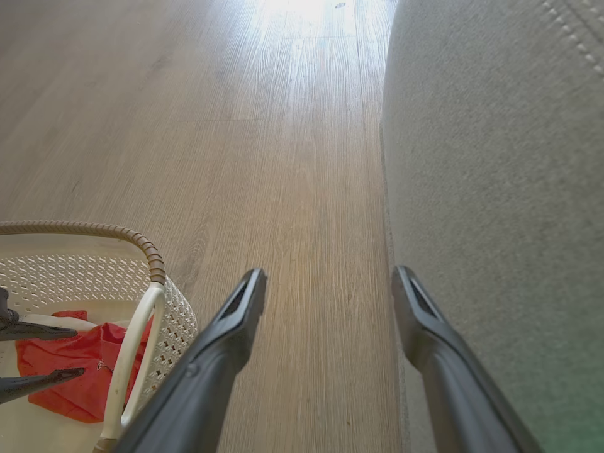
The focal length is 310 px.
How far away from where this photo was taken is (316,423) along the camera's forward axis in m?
0.332

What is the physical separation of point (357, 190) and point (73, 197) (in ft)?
1.586

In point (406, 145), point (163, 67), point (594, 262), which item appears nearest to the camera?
point (594, 262)

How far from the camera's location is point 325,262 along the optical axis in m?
0.436

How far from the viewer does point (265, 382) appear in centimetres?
36.0

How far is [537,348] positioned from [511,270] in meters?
0.026

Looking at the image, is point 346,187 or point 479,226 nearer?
point 479,226

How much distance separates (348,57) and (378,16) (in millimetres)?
218

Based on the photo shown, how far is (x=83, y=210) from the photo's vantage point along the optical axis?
536 millimetres

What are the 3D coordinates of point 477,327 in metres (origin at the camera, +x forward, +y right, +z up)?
(0.115, 0.067, -0.039)

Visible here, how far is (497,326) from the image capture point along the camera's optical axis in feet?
0.340

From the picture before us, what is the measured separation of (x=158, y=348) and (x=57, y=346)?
0.202m

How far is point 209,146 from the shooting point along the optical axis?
590mm

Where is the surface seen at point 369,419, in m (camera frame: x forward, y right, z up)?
(0.328, 0.072, -0.207)

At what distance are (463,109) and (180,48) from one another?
86.2 centimetres

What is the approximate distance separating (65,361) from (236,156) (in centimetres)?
37.7

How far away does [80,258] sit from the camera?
32.4 centimetres

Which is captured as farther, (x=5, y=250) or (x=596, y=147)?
(x=5, y=250)

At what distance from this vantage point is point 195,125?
630 millimetres

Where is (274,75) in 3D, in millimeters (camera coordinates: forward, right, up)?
(698, -62, 336)

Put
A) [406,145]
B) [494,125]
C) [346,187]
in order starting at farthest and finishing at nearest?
[346,187]
[406,145]
[494,125]

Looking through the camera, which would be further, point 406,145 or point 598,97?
point 406,145

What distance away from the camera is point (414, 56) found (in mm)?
227
